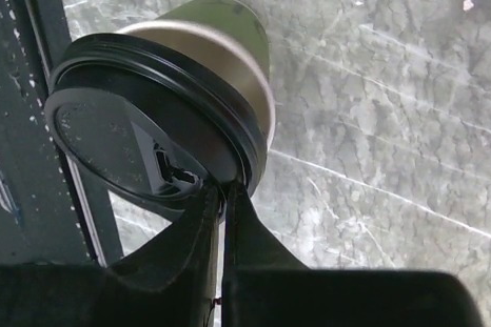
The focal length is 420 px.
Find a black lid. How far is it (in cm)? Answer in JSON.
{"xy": [141, 116], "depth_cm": 13.1}
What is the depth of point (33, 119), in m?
0.330
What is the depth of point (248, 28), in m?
0.216
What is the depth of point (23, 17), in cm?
29.0
